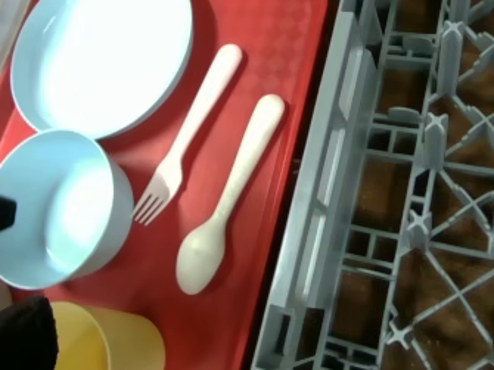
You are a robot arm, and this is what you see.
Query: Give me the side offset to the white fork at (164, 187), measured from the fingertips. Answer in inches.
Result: 3 inches left
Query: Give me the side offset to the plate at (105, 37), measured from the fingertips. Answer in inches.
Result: 6 inches left
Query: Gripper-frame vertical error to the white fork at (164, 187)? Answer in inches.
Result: 4 inches down
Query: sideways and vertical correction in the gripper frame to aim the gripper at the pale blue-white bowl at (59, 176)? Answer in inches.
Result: 7 inches left, 5 inches down
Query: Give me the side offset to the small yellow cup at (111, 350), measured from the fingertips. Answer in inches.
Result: 4 inches left
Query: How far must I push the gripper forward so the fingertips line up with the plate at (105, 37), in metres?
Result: ~0.37 metres
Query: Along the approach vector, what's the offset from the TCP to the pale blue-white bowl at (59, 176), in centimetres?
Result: ~27 centimetres
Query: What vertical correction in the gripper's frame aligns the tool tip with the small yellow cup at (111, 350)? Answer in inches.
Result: 6 inches down
